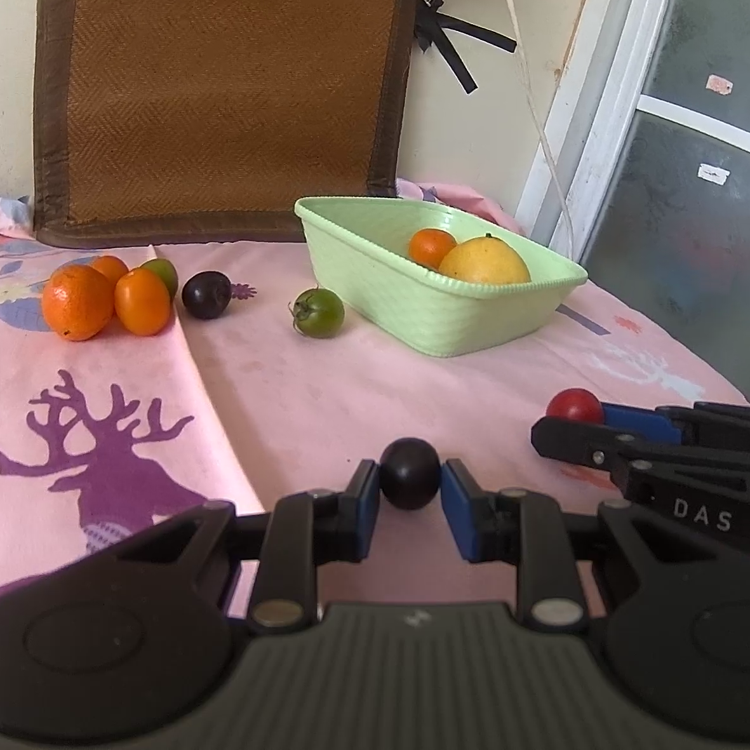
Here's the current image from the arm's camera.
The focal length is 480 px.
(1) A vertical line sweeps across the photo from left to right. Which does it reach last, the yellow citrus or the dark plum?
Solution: the yellow citrus
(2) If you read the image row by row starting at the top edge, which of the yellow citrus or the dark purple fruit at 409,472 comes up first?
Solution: the yellow citrus
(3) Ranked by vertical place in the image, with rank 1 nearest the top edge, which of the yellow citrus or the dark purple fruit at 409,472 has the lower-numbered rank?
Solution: the yellow citrus
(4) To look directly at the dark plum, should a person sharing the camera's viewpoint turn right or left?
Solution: left
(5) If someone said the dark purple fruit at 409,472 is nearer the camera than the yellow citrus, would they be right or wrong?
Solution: right
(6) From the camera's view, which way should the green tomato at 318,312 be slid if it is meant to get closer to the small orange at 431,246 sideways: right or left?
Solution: right
